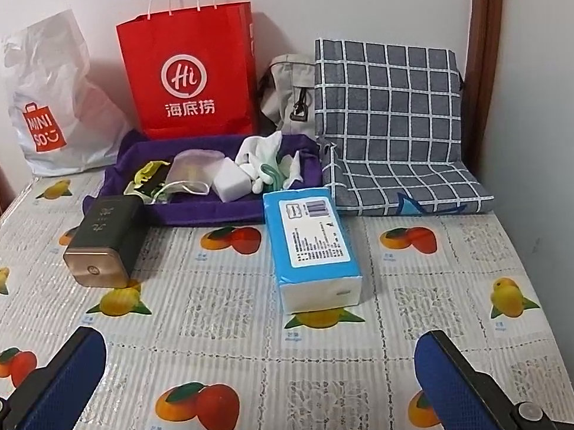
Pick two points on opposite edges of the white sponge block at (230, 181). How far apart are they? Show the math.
Actual span ≈ 5.9 cm
Endpoints: (217, 195), (243, 169)
Span in pixels = √((243 - 217)² + (195 - 169)²) = 37 px
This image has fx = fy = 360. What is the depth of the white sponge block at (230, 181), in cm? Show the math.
Depth = focal length × actual span / span in pixels = 360 × 5.9 / 37 = 57.4 cm
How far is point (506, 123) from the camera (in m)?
0.607
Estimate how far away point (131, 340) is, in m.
0.379
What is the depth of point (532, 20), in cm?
44.0
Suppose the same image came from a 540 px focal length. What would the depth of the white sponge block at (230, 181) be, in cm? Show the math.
Depth = focal length × actual span / span in pixels = 540 × 5.9 / 37 = 86.1 cm
